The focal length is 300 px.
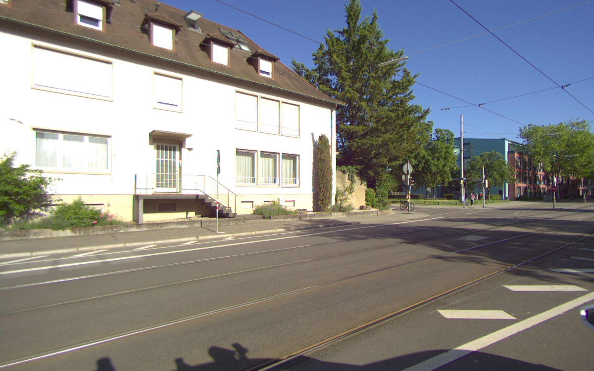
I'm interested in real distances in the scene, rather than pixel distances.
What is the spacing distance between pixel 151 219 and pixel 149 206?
865 mm

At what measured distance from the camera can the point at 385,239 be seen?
9.35m

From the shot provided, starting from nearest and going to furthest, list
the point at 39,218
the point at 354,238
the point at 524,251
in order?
the point at 524,251
the point at 354,238
the point at 39,218

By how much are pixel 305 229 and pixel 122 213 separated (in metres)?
8.22

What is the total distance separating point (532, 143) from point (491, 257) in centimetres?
7705

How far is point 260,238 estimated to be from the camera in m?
10.2

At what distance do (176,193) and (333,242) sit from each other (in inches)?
324

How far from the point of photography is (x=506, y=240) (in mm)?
9012

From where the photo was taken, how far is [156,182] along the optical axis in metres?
14.6

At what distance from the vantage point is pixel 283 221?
1530cm

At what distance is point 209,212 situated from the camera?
1600cm

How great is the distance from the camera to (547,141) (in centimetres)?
6355

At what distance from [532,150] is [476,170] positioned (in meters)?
17.2

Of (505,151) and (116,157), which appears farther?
(505,151)

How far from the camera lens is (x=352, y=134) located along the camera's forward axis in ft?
86.6

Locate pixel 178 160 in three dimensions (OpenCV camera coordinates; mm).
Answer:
(-5977, -1293, 15057)

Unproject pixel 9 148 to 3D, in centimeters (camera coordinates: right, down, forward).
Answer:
(-1071, -139, 1126)

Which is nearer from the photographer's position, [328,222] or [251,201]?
[328,222]

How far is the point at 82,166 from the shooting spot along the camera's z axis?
1276 centimetres

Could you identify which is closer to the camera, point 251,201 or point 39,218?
point 39,218

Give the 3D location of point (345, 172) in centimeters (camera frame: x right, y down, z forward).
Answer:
(360, -112, 2374)

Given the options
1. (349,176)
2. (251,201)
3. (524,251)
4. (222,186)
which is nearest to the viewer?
(524,251)

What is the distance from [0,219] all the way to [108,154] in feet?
13.7
